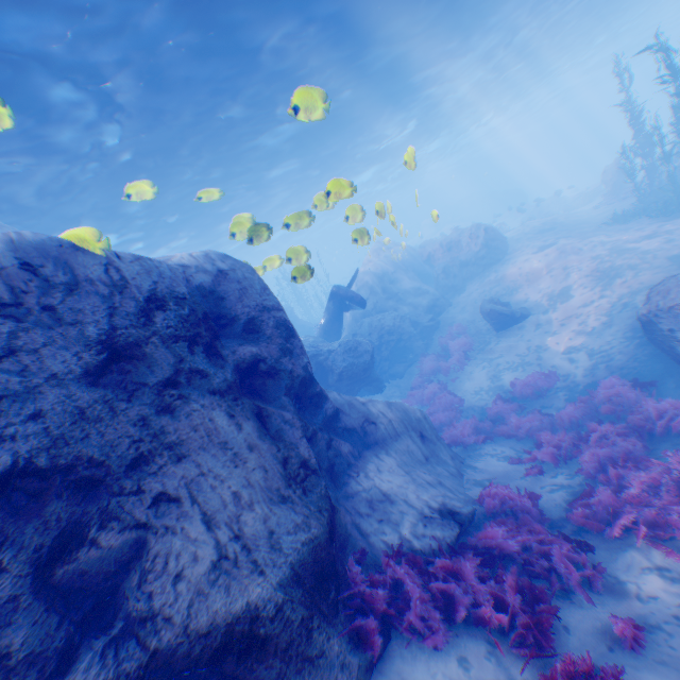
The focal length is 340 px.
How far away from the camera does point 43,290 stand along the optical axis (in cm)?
423

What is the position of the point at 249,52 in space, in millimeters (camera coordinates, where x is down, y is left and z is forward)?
(-9880, 3123, 11688)

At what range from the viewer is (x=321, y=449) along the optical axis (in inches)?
277

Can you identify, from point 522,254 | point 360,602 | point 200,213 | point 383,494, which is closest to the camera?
point 360,602

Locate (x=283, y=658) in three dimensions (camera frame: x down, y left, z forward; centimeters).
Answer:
(365, 65, 390)

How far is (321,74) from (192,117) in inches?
236

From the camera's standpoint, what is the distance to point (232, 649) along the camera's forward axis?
12.4ft

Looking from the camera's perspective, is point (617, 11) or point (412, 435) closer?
point (412, 435)

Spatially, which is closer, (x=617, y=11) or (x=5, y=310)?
(x=5, y=310)

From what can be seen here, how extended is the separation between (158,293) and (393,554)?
5.56 meters

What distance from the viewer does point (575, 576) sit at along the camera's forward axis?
4.97 meters

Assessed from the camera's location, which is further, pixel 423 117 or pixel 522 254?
pixel 423 117

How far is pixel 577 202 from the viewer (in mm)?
31312

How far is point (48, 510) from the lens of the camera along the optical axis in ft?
12.1

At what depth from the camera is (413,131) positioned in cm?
3008

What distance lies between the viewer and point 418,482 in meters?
7.49

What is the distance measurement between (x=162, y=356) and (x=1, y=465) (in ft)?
6.25

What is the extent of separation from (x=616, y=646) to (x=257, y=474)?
498cm

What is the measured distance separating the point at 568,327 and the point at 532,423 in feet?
15.8

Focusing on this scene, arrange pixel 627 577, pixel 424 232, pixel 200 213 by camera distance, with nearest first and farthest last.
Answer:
pixel 627 577, pixel 200 213, pixel 424 232

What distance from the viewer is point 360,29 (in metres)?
13.4

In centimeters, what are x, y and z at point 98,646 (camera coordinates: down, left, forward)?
(322, 254, 357)

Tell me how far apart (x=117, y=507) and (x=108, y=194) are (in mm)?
16859
